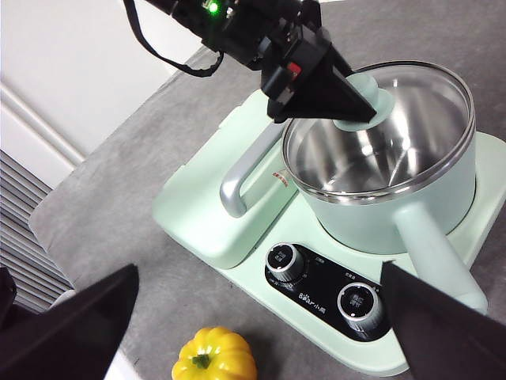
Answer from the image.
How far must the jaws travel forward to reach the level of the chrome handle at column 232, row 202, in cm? Approximately 23.8 centimeters.
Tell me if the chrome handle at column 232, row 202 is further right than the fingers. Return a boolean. False
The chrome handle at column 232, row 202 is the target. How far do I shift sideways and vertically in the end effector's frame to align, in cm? Left by 2.8 centimeters, down by 7.6 centimeters.
